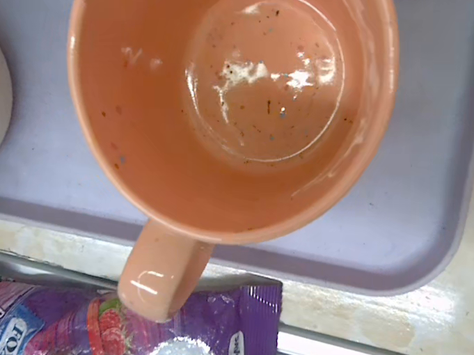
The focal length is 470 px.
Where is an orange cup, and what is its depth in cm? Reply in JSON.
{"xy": [234, 37], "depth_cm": 19.7}
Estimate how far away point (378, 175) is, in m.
0.210
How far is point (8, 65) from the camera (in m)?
0.235
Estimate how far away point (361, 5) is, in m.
0.130
